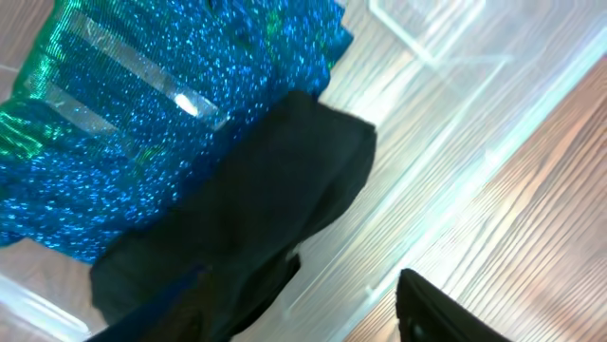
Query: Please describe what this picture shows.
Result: The picture shows a shiny blue-green material and a folded black cloth in a clear container on a wood-grain surface, with dark gripper tips at the bottom edge.
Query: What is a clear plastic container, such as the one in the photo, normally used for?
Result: It is normally used for storing and organizing items.
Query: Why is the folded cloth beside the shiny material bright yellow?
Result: The folded cloth beside the shiny material is black, not bright yellow.
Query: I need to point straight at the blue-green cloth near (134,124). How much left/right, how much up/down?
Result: Jog 0.105 m left and 0.015 m up.
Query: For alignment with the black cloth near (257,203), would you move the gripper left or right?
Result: It's left for the black cloth near (257,203).
